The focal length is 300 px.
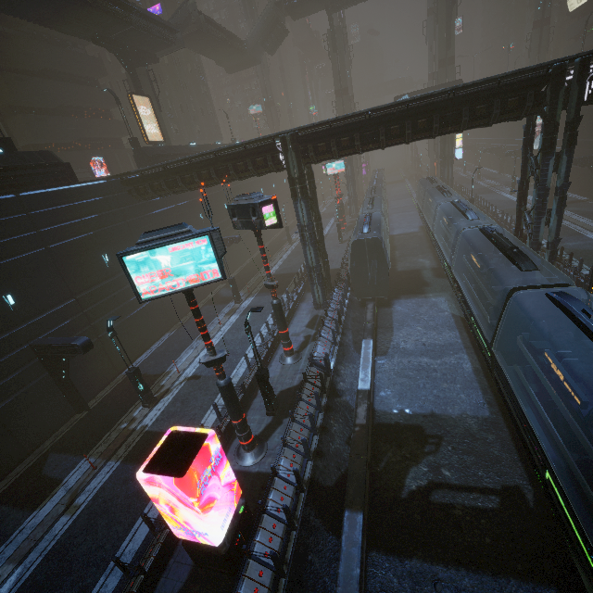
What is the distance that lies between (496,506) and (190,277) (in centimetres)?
1252

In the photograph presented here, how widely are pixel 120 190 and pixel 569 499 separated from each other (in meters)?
26.9

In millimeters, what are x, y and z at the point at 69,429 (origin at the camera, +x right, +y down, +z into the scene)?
(-12404, 7280, 16234)

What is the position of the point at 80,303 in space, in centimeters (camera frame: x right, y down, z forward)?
(-1315, 42, 1802)

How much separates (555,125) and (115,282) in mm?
26716

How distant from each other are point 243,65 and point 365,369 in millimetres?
54222

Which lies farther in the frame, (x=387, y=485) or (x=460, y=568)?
(x=387, y=485)

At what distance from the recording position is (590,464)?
762cm

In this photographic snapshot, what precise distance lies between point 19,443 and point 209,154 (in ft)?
65.4

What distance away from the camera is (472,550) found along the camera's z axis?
9086 millimetres

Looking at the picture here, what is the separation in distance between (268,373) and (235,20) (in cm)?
9317

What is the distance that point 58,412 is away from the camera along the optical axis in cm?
1661

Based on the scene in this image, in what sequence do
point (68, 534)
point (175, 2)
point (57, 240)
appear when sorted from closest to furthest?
point (68, 534), point (57, 240), point (175, 2)

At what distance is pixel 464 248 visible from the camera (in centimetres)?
1814

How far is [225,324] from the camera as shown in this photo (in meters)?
23.7

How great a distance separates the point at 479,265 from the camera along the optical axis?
13945 mm

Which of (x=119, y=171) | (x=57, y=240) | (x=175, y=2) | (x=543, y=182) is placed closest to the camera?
(x=543, y=182)

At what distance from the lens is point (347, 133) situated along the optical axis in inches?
656

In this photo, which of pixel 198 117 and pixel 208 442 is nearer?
pixel 208 442

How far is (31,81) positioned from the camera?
2595 cm

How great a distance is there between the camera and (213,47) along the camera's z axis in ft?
132

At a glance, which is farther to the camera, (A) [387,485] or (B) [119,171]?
(B) [119,171]

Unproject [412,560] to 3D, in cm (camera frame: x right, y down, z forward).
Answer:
(360, 816, 918)
